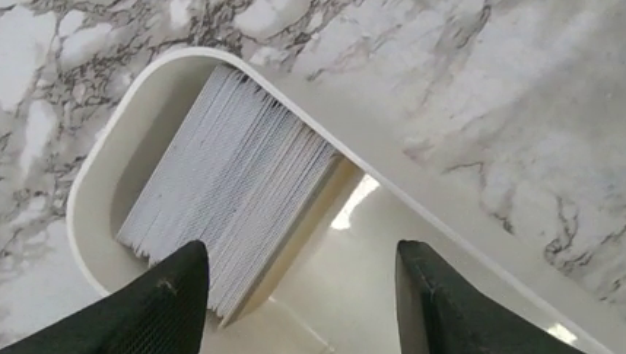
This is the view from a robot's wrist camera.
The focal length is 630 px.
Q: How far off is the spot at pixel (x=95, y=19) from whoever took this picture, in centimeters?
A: About 31.9 centimeters from the camera.
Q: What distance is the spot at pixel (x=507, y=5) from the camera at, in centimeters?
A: Around 26.3 centimeters.
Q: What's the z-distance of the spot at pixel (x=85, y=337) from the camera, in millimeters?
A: I'd say 89 millimeters.
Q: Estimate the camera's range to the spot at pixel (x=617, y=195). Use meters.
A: Around 0.256 meters.
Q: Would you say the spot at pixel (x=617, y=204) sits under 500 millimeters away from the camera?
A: Yes.
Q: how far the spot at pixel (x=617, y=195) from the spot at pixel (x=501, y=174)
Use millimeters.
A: The distance is about 48 millimeters.
